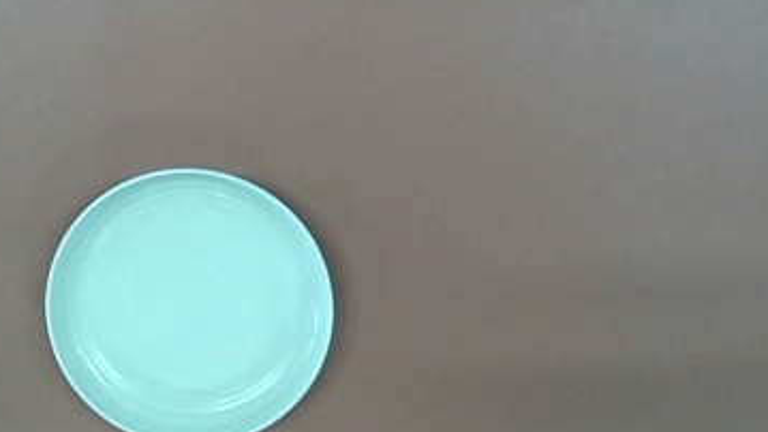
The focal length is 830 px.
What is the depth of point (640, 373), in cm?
59.7
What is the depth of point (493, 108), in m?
0.567
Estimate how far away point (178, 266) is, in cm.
58.5
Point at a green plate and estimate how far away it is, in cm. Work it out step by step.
Pixel: (189, 309)
Opposite edges: (45, 309), (334, 309)
Span in the image = 334 - 45 = 289 px
Physical span ~ 20.0 cm
Distance = focal length * physical span / span in the image = 830 * 20.0 / 289 = 57.4 cm
